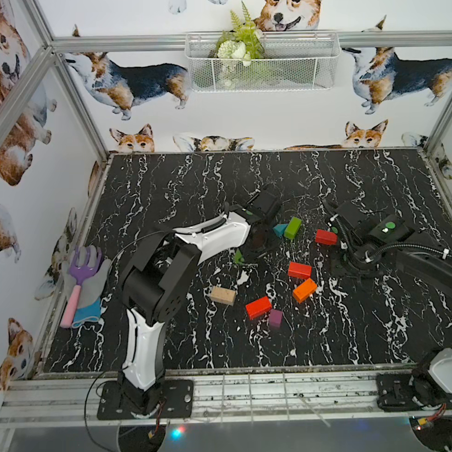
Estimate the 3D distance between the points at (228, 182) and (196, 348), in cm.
52.0
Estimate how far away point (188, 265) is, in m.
0.513
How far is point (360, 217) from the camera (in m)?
0.648
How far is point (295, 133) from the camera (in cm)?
124.5
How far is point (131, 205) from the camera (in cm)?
109.8
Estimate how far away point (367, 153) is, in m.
1.241
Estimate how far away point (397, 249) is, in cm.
55.3
